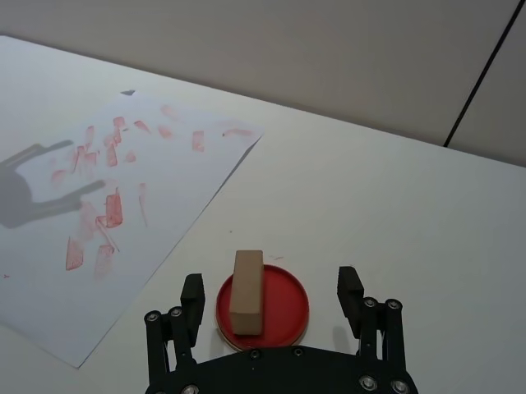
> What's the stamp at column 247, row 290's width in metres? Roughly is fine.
0.02 m
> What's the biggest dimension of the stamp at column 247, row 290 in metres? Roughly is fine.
0.06 m
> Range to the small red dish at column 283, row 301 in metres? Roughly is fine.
0.24 m
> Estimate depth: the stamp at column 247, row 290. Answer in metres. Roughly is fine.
0.21 m
